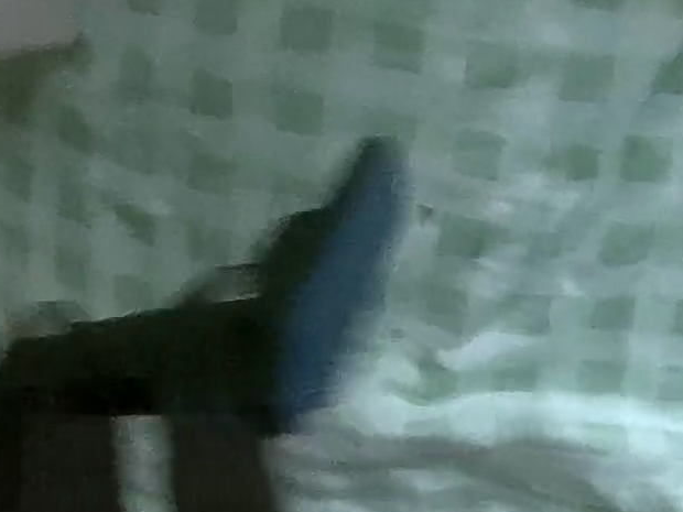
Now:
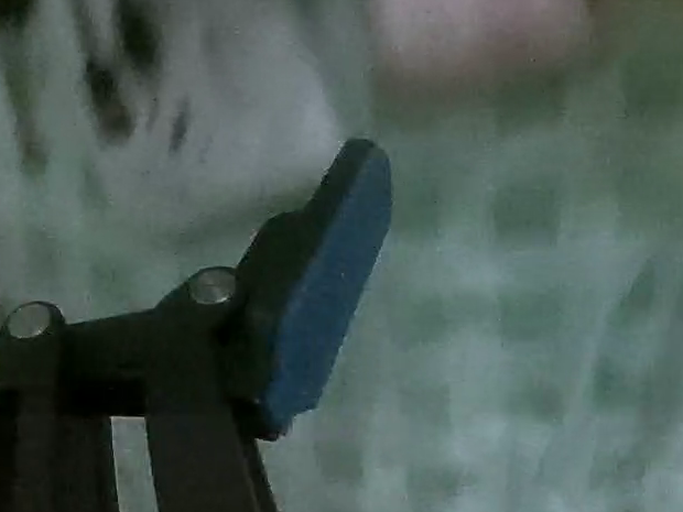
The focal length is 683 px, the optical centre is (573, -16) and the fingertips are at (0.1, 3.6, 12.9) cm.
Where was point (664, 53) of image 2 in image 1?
out of view
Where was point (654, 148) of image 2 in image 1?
out of view
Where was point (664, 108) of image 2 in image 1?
out of view
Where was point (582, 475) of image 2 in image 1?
[594, 250]
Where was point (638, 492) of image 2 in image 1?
[635, 281]
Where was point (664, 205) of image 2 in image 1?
out of view
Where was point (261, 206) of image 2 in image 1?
out of view
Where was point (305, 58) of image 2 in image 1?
out of view
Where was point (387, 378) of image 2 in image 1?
[450, 122]
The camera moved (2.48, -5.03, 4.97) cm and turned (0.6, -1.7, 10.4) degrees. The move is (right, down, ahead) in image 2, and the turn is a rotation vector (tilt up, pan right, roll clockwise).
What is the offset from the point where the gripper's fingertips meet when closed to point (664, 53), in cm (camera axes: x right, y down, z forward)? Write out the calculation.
Match in image 1: out of view, so can't triangulate
Depth by eye ≈ 14.6 cm
Right of the camera = (x − centre x) × depth / focal length = (664 − 573) × 14.6 / 683 = 1.9 cm
Down from the camera = (y − centre y) × depth / focal length = (53 − (-16)) × 14.6 / 683 = 1.5 cm
Offset = (right, down, depth) − fingertips = (1.9, 1.5, 14.6) − (0.1, 3.6, 12.9) = (1.8, -2.1, 1.7) cm
Between the fingers? no
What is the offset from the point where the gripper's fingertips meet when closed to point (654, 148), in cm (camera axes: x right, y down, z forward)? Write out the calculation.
Match in image 1: out of view, so can't triangulate
Depth by eye ≈ 14.6 cm
Right of the camera = (x − centre x) × depth / focal length = (654 − 573) × 14.6 / 683 = 1.7 cm
Down from the camera = (y − centre y) × depth / focal length = (148 − (-16)) × 14.6 / 683 = 3.5 cm
Offset = (right, down, depth) − fingertips = (1.7, 3.5, 14.6) − (0.1, 3.6, 12.9) = (1.6, -0.1, 1.7) cm
Between the fingers? no
